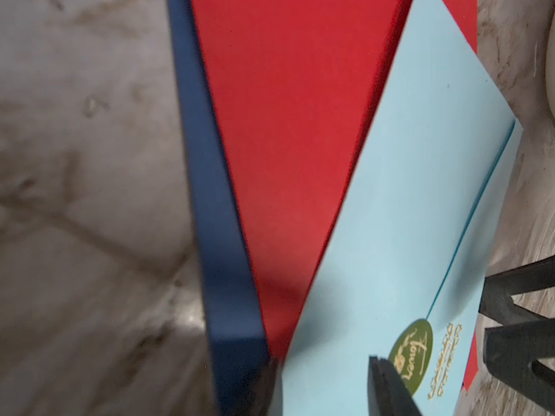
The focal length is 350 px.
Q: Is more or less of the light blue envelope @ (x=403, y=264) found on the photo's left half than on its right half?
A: Less
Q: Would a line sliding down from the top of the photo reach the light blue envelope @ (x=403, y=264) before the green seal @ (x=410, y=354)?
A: Yes
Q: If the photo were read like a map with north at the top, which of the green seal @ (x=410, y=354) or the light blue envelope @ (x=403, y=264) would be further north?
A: The light blue envelope
